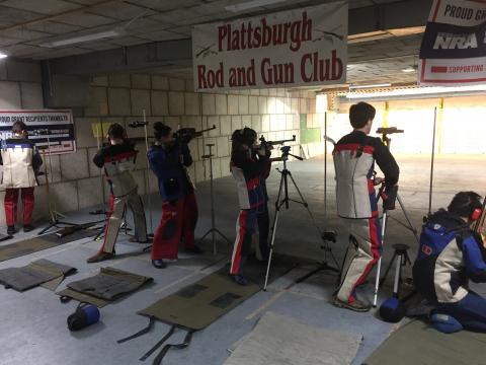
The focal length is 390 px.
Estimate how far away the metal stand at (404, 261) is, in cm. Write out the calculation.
Edge pixels: (397, 243), (380, 287)
Actual size ~ 33.9 cm
Size in the image = sqrt((397 - 380)**2 + (287 - 243)**2) = 47 px
Distance = focal length * actual size / size in the image = 390 * 33.9 / 47 = 281.3 cm
